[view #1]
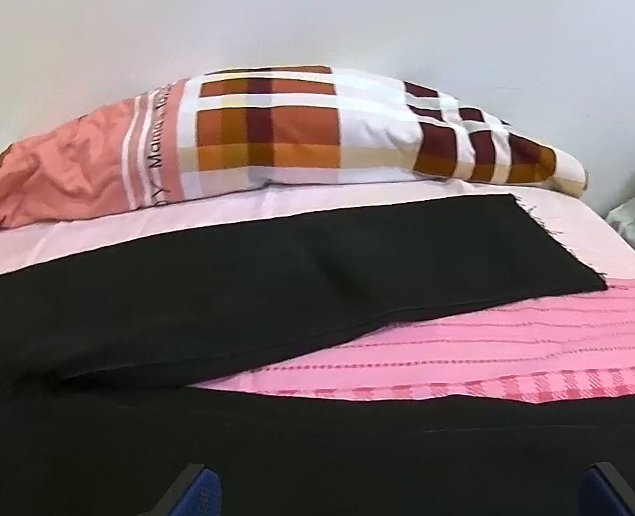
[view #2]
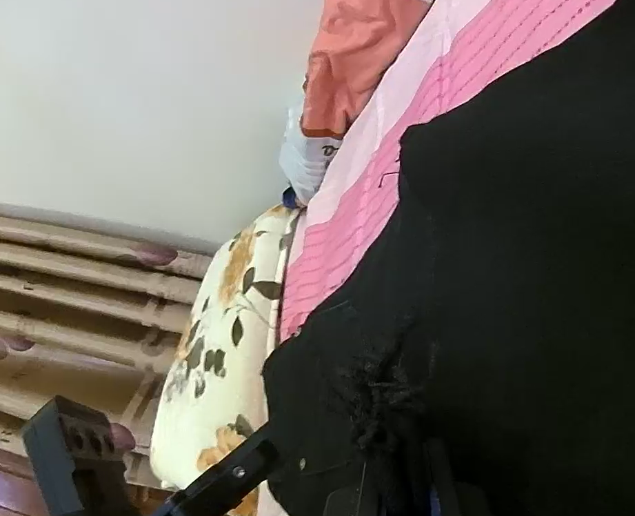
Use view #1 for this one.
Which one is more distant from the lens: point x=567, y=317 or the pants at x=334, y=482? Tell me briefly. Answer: Point x=567, y=317 is the more distant one.
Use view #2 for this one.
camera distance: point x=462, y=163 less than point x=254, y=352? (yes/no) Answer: yes
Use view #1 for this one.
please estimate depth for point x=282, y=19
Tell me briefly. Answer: Somewhere near 54 centimetres.
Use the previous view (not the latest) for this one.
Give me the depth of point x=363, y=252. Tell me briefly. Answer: Depth: 39 centimetres.
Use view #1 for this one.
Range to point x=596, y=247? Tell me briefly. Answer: It's 43 centimetres away.
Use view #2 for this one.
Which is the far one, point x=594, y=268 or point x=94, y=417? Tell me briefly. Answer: Looks like point x=94, y=417.
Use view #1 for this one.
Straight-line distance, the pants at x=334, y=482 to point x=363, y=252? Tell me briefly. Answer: roughly 23 centimetres
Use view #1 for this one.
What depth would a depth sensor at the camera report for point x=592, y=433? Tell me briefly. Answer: About 21 centimetres.
